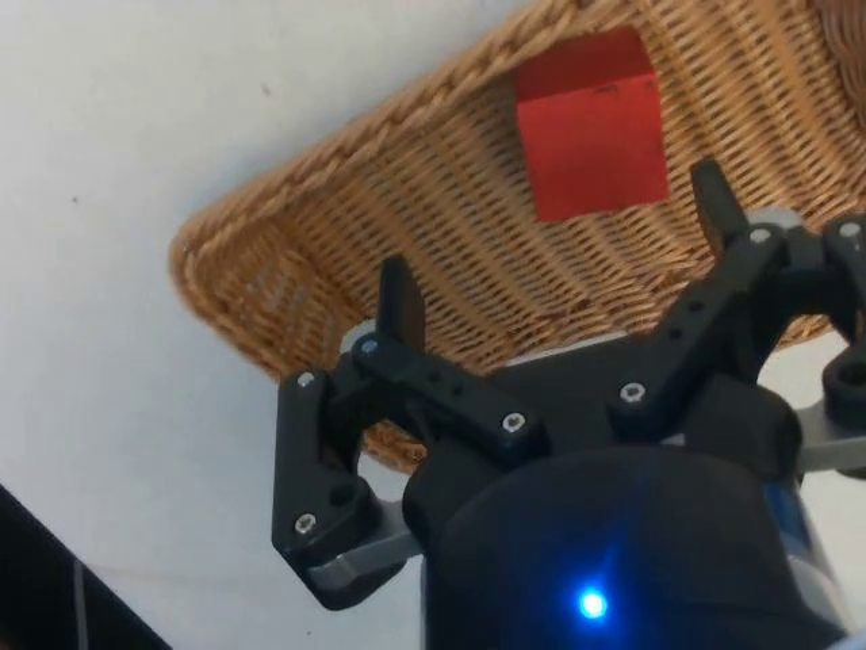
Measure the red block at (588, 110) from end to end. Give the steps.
Actual size ~ 6.5 cm
Edges: (575, 41), (608, 210)
Size in the image = sqrt((608 - 575)**2 + (210 - 41)**2) = 172 px
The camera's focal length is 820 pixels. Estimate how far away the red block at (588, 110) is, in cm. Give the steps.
Depth = focal length * actual size / size in the image = 820 * 6.5 / 172 = 31.0 cm
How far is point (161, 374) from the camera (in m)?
0.473
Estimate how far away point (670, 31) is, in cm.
32.4
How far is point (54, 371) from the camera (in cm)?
47.4
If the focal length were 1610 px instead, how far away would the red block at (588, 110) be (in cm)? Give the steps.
Depth = focal length * actual size / size in the image = 1610 * 6.5 / 172 = 60.8 cm
